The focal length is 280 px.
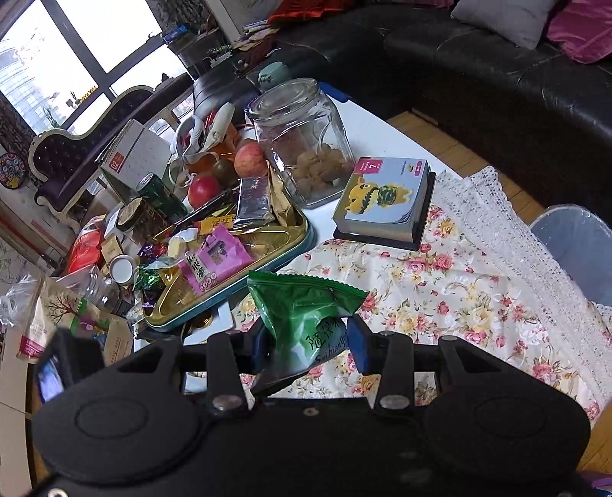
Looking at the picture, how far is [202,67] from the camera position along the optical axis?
1.589m

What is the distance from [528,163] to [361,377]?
2.164ft

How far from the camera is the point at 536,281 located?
0.851ft

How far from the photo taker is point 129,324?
0.408 m

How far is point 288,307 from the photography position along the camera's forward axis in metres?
0.124

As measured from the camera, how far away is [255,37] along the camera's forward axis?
1177 mm

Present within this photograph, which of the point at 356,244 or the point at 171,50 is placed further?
the point at 171,50

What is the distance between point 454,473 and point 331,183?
440mm

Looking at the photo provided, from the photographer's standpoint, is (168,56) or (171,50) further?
(168,56)

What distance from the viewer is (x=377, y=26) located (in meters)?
0.799

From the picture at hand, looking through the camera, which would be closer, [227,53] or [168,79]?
[227,53]

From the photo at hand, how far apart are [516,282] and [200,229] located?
45.1 centimetres

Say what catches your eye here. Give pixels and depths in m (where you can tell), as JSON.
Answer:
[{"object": "green snack bag", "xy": [302, 306], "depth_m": 0.125}, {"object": "glass jar", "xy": [302, 142]}]

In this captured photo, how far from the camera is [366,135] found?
1.770 feet

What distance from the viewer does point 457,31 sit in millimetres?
575

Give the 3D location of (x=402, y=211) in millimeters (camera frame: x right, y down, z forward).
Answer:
(113, -50, 345)

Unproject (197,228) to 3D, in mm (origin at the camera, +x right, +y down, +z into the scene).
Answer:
(-185, -38, 433)

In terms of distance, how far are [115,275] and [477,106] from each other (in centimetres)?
94.6
